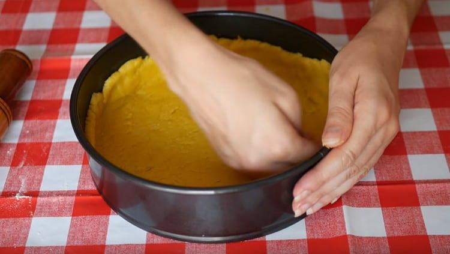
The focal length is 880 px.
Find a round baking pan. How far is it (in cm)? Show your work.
Location: (198, 202)
Edges: (169, 236), (243, 13)
Size in the image = sqrt((243 - 169)^2 + (236 - 13)^2) = 235 px
True size: about 19.4 cm
Depth = focal length * true size / size in the image = 880 * 19.4 / 235 = 72.6 cm
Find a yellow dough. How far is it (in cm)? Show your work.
Location: (168, 122)
Edges: (89, 140), (327, 84)
Size in the image = sqrt((327 - 89)^2 + (140 - 84)^2) = 244 px
True size: about 22.7 cm
Depth = focal length * true size / size in the image = 880 * 22.7 / 244 = 81.9 cm
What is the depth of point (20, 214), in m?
0.762
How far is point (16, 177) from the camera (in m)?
0.795
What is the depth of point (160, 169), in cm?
77.4
